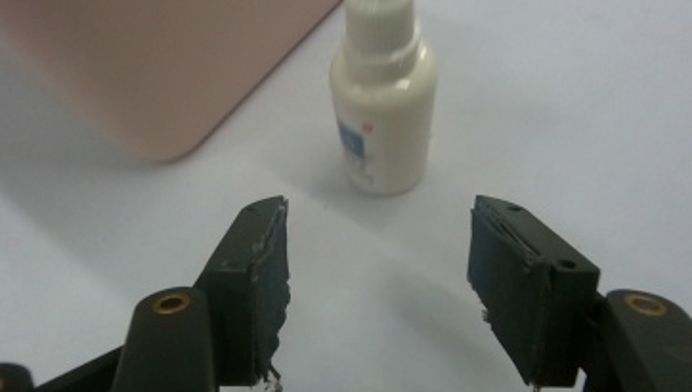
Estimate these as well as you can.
**Question:** which is nearer, the spot at pixel (421, 224) or the bottle at pixel (383, 98)
**Answer:** The bottle at pixel (383, 98).

**Question:** What depth does the camera see the spot at pixel (92, 299) at?
**Answer:** 0.150 meters.

**Question:** The spot at pixel (509, 31) is less than 0.1 meters from camera, true?
**Answer:** No.

**Question:** Distance of the spot at pixel (434, 348) from camera < 0.31 meters?
**Answer:** Yes.

**Question:** Depth comparison between the spot at pixel (390, 371) and the spot at pixel (671, 48): which is farther?
**Answer:** The spot at pixel (671, 48).

**Question:** Could you tell me how far apart the bottle at pixel (383, 98) and the spot at pixel (677, 283) really are?
**Answer:** 0.111 meters.

**Question:** For this image, is the spot at pixel (677, 283) less than 0.06 meters away from the camera?
**Answer:** No.

